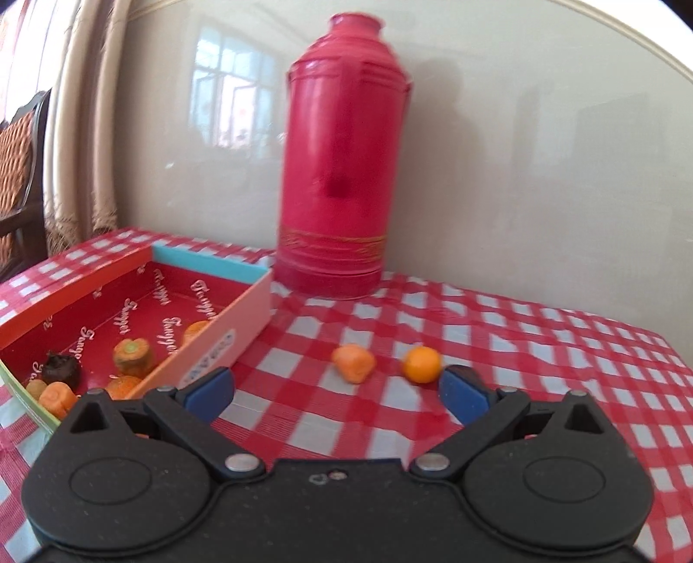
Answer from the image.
From the camera, the spot at <123, 315> is more distant than the spot at <241, 443> by 10.2 cm.
The spot at <334, 337> lies at roughly 31.6 cm from the camera.
From the lens, the spot at <323, 225> is about 35.8 cm away.
In camera coordinates, the spot at <434, 36> has a depth of 35.4 cm.
From the viewpoint of this photo, the spot at <145, 177> is 56.9 cm away.
From where the picture was taken, the spot at <183, 168> is about 54.1 cm away.
